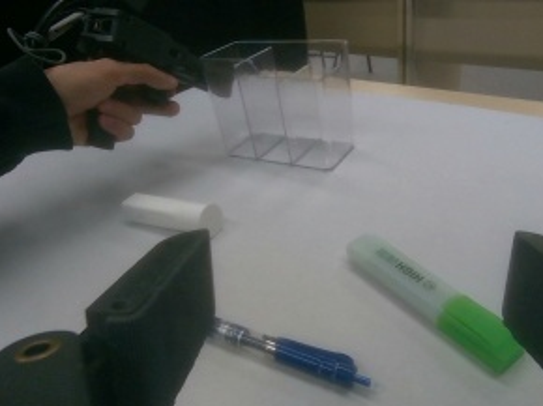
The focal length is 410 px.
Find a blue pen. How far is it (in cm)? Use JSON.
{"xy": [328, 365], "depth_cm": 20.0}
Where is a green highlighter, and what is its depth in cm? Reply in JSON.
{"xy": [461, 319], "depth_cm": 20.9}
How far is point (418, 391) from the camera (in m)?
0.20
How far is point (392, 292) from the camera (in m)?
0.25
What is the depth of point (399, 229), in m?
0.30
